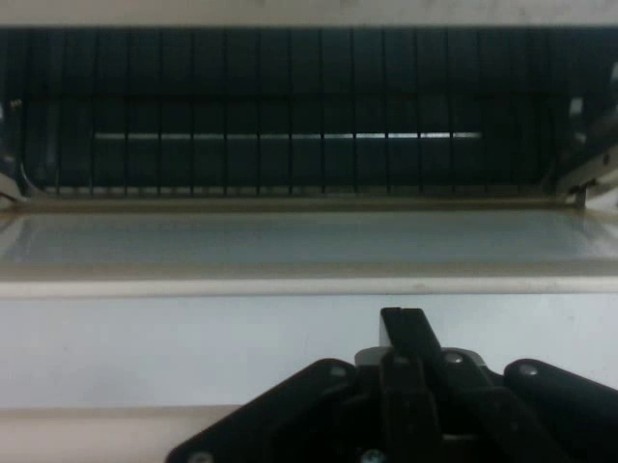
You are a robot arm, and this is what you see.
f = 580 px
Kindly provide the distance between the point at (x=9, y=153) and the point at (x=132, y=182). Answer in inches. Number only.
3
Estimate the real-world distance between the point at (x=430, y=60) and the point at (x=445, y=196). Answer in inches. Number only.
4
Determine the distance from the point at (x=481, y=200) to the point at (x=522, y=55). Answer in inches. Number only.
5
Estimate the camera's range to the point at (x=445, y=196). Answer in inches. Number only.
17
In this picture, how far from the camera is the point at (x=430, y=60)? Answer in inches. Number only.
18
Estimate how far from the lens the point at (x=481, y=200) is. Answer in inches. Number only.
17
